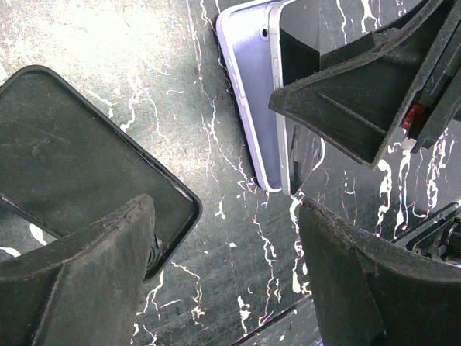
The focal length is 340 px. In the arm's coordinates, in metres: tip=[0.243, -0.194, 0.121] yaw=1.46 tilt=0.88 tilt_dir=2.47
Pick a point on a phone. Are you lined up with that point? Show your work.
Phone: pixel (294, 25)
Where the gripper would land if lowered straight down: (147, 168)
Offset right in the picture ≈ 0.112 m
Offset up in the picture ≈ 0.105 m
Picture right, in the arm's axes = (cos(yaw), sin(yaw)) = (cos(1.46), sin(1.46)) = (0.111, 0.994)
Picture up, in the arm's axes = (-sin(yaw), cos(yaw)) = (-0.994, 0.111)
Move = offset right × picture right + offset up × picture up = 0.112 × (0.111, 0.994) + 0.105 × (-0.994, 0.111) = (-0.092, 0.123) m
Goal = tip + move = (0.243, -0.194) + (-0.092, 0.123) = (0.151, -0.071) m
Length of the move = √((-0.092)² + 0.123²) = 0.154 m
Lined up (within 0.02 m)? 0.154 ≥ 0.02, so no
